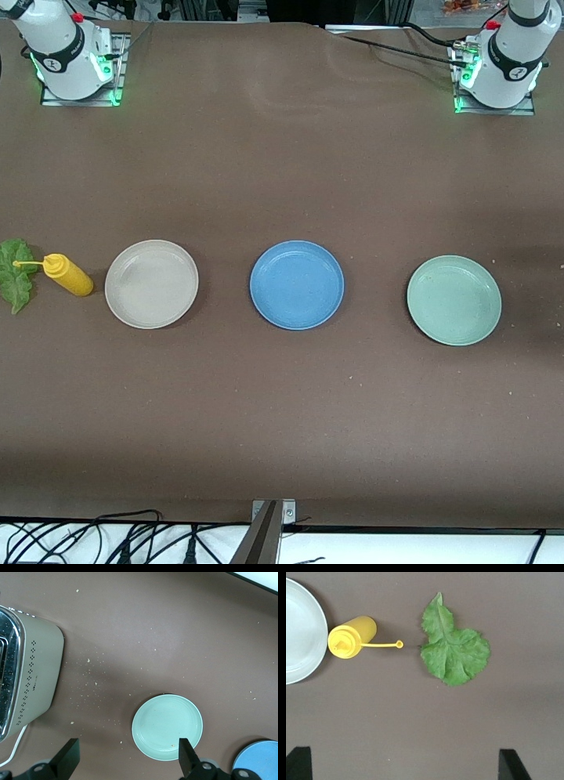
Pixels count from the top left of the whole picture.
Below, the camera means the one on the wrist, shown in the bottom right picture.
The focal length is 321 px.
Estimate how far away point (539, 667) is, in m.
0.597
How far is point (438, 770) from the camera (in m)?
0.639
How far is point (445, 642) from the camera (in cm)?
57.4
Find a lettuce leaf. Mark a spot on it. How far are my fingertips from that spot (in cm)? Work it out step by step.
Where the fingertips would meet: at (408, 756), depth ≈ 16.4 cm
Lettuce leaf: at (452, 646), depth ≈ 57.6 cm
Ahead = object depth - fingertip depth = 57.6 - 16.4 = 41.2 cm
Right of the fingertips ≈ 5.2 cm
Down from the fingertips ≈ -5.0 cm
Straight-line distance = √(ahead² + right² + down²) = √(41.2² + 5.2² + (-5.0)²) = 41.8 cm
